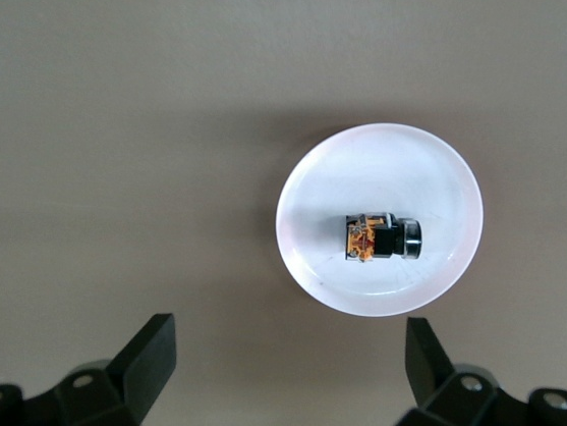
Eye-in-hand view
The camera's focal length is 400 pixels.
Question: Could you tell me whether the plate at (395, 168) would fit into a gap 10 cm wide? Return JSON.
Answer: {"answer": false}

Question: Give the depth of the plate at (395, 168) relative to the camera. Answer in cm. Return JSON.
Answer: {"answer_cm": 34.8}

